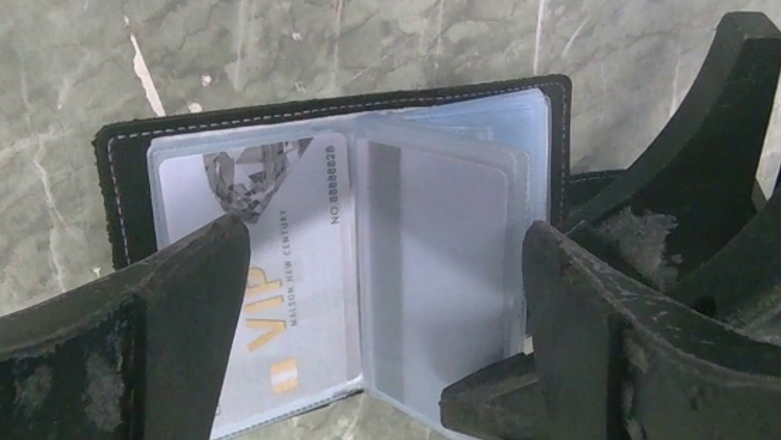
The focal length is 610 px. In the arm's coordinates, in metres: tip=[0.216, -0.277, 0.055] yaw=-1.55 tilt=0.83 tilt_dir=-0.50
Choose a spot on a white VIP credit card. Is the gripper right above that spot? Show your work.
White VIP credit card: pixel (276, 182)
Going straight down, the gripper lands at: (326, 193)
Error right in the picture ≈ -0.015 m
Error up in the picture ≈ 0.004 m
Picture right, in the arm's axes = (cos(yaw), sin(yaw)) = (cos(-1.55), sin(-1.55)) = (0.021, -1.000)
Picture up, in the arm's axes = (-sin(yaw), cos(yaw)) = (1.000, 0.021)
Move = error right × picture right + error up × picture up = -0.015 × (0.021, -1.000) + 0.004 × (1.000, 0.021) = (0.004, 0.015) m
New position = tip + move = (0.216, -0.277) + (0.004, 0.015) = (0.220, -0.262) m
Length of the move = √(0.004² + 0.015²) = 0.016 m
Lined up (within 0.02 m)? 0.016 < 0.02, so yes
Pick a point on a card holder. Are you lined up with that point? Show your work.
Card holder: pixel (386, 189)
Going straight down, the gripper lands at: (326, 193)
Error right in the picture ≈ 0.015 m
Error up in the picture ≈ 0.002 m
Picture right, in the arm's axes = (cos(yaw), sin(yaw)) = (cos(-1.55), sin(-1.55)) = (0.021, -1.000)
Picture up, in the arm's axes = (-sin(yaw), cos(yaw)) = (1.000, 0.021)
Move = error right × picture right + error up × picture up = 0.015 × (0.021, -1.000) + 0.002 × (1.000, 0.021) = (0.002, -0.015) m
New position = tip + move = (0.216, -0.277) + (0.002, -0.015) = (0.218, -0.292) m
Length of the move = √(0.002² + (-0.015)²) = 0.015 m
Lined up (within 0.02 m)? 0.015 < 0.02, so yes
